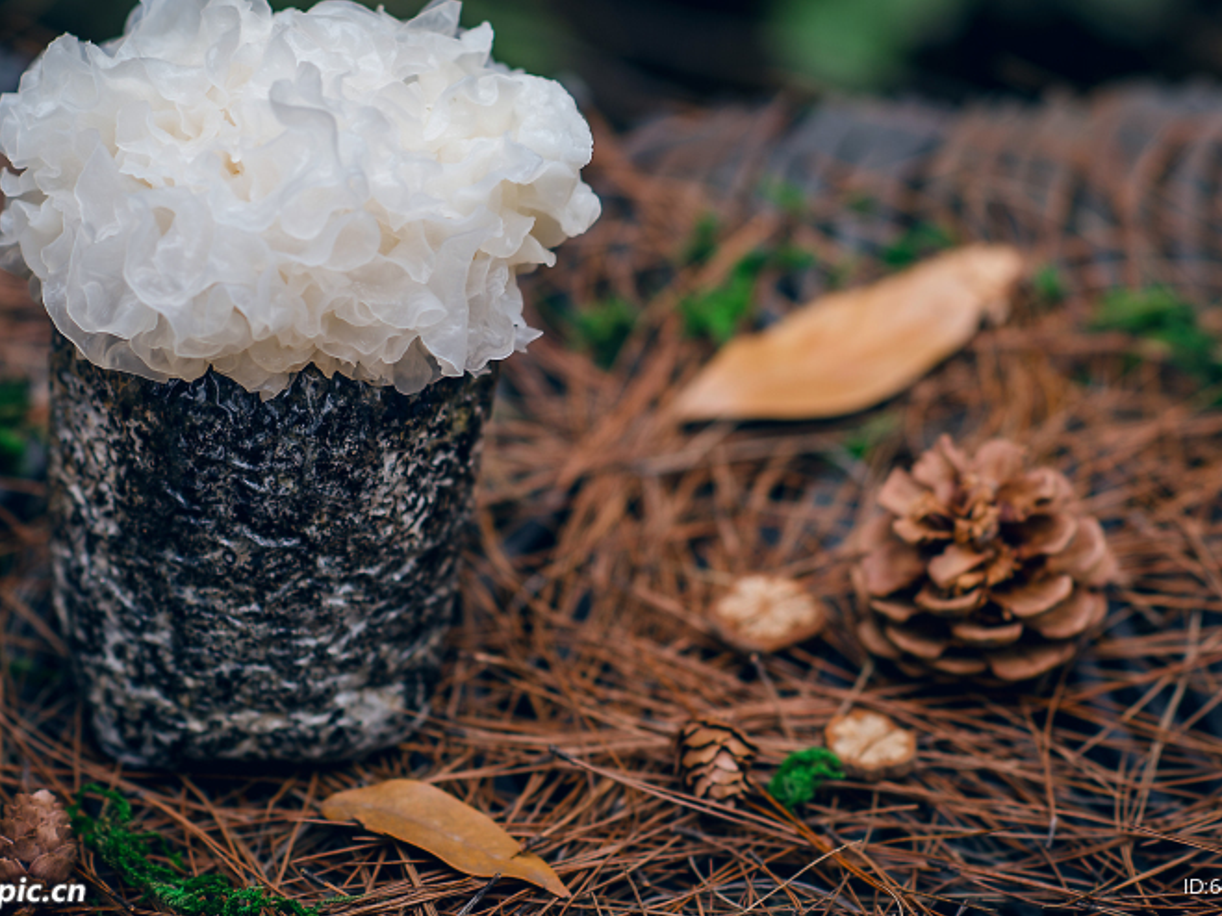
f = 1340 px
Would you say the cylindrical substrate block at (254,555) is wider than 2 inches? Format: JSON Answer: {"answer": true}
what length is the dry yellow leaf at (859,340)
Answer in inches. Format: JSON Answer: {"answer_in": 4.1}
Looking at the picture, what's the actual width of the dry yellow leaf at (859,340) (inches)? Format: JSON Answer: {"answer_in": 1.3}
